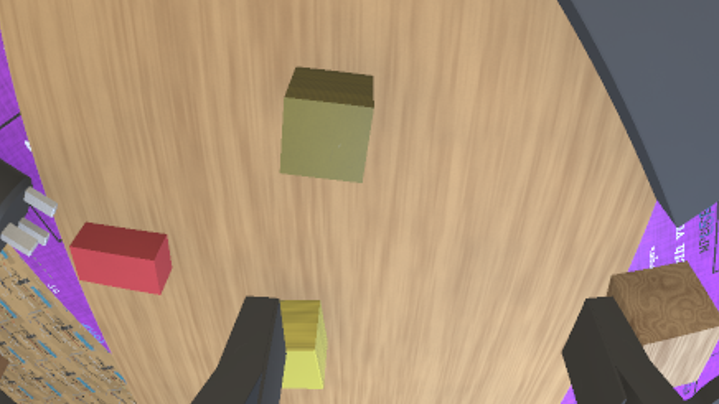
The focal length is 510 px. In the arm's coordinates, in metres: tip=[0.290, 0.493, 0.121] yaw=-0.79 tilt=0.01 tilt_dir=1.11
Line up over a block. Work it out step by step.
Block: pixel (327, 124)
Where the gripper would land: (404, 107)
Error right in the picture: about -0.026 m
Error up in the picture: about 0.006 m, after correcting for the viewing angle (in raw pixels, the point is below the landing spot)
Picture right, in the arm's axes = (cos(yaw), sin(yaw)) = (cos(-0.79), sin(-0.79)) = (0.704, -0.710)
Picture up, in the arm's axes = (-sin(yaw), cos(yaw)) = (0.710, 0.704)
Move = error right * picture right + error up * picture up = -0.026 * (0.704, -0.710) + 0.006 * (0.710, 0.704) = (-0.014, 0.023) m
New position = tip + move = (0.290, 0.493) + (-0.014, 0.023) = (0.276, 0.516) m
Length of the move = sqrt((-0.014)^2 + 0.023^2) = 0.027 m
Lined up before the move (within 0.02 m)? 0.027 >= 0.02, so no
